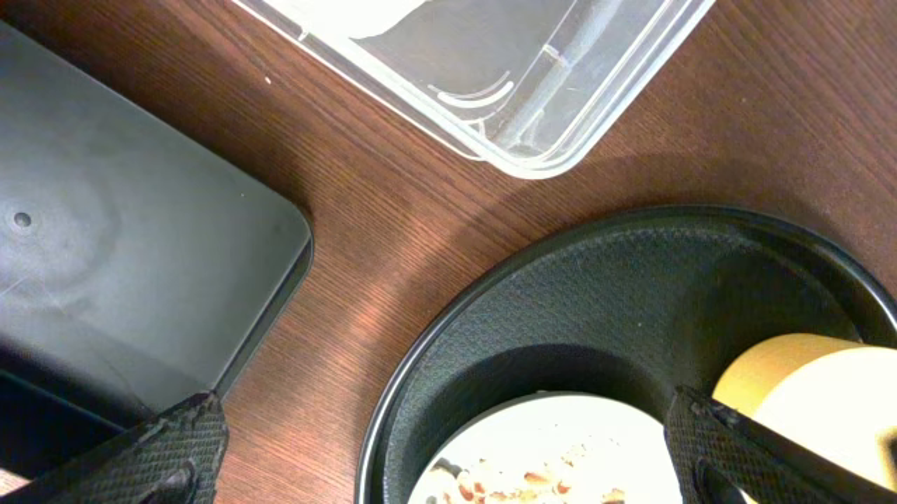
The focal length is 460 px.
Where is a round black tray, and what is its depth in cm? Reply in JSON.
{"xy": [618, 314], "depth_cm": 27.2}
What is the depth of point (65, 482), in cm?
6.0
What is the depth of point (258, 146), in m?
0.236
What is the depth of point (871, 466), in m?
0.250
